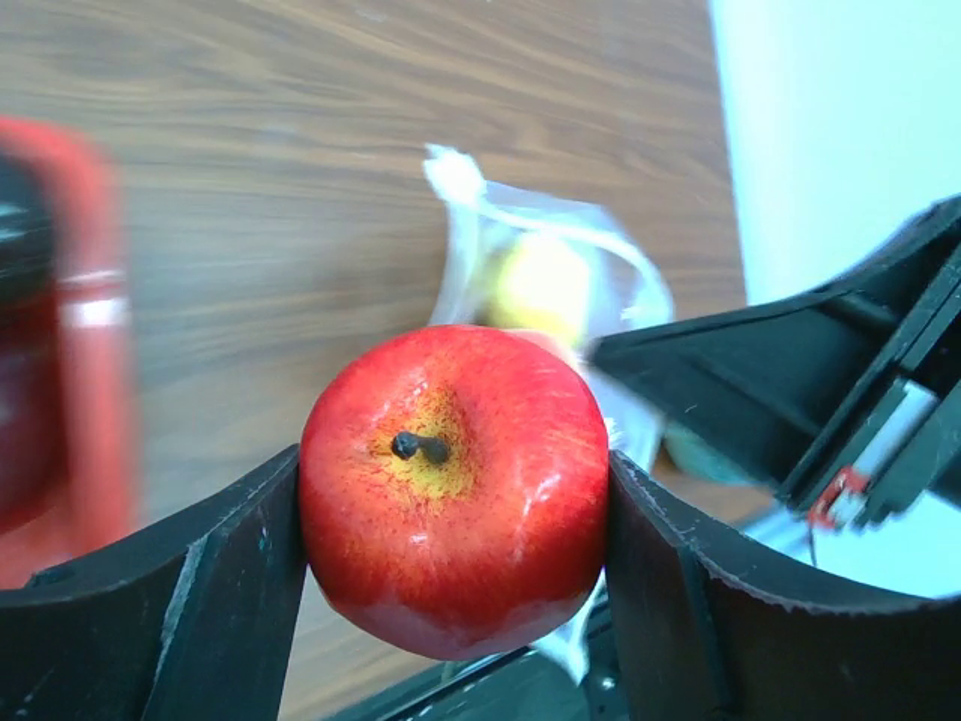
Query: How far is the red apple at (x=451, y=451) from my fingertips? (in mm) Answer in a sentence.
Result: From the fingertips, the distance to the red apple at (x=451, y=451) comes to 33 mm.
